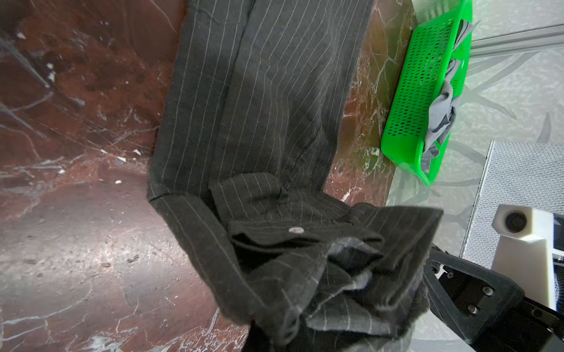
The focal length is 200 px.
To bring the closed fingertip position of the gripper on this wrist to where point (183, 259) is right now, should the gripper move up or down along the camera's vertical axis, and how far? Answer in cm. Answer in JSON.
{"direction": "down", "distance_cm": 3.1}

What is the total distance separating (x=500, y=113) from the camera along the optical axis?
0.52 meters

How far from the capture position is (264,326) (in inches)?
2.53

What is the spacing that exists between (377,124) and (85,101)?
48.7 centimetres

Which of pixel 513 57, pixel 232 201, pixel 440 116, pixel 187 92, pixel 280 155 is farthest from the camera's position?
pixel 513 57

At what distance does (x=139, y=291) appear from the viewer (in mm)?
182

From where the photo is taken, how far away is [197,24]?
16.1cm

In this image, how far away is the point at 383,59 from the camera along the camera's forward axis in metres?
0.42

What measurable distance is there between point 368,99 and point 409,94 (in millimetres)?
117

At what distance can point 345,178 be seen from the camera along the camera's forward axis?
0.41 meters

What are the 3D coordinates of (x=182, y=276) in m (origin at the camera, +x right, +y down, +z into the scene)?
(-0.104, 0.099, 0.208)

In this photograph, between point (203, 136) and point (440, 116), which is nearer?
point (203, 136)

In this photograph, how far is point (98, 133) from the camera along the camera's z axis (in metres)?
0.14

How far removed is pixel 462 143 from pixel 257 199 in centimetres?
66.3

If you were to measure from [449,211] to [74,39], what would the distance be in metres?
0.77

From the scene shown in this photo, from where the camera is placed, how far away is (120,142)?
151 mm

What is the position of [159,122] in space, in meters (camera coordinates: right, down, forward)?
(-0.102, -0.042, 0.166)

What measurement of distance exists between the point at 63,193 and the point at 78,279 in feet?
0.21

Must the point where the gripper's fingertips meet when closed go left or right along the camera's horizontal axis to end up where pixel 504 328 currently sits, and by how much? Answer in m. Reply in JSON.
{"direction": "right", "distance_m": 0.195}

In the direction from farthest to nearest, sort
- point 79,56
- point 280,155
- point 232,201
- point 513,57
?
point 513,57
point 280,155
point 232,201
point 79,56

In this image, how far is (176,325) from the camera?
8.43 inches

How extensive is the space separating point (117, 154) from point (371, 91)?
43.0cm

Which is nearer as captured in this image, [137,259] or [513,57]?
[137,259]

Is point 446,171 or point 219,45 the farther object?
point 446,171

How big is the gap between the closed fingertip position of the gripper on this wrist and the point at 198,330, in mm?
210

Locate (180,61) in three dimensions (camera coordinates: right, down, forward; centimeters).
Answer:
(-8.2, -8.7, 16.0)

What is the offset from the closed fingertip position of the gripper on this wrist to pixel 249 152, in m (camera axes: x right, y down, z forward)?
(-0.033, -0.073, 0.118)
